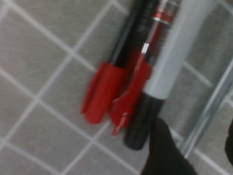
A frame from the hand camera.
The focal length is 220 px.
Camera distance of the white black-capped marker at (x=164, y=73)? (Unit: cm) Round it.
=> Its depth is about 13cm.
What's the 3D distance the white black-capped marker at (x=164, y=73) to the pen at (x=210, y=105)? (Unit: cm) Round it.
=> Close to 5cm.
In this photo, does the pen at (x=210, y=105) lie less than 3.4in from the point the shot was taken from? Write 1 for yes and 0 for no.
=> 0
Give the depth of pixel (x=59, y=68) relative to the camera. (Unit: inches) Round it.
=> Roughly 6in from the viewpoint.
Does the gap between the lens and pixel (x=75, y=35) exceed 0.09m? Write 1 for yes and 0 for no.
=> 1
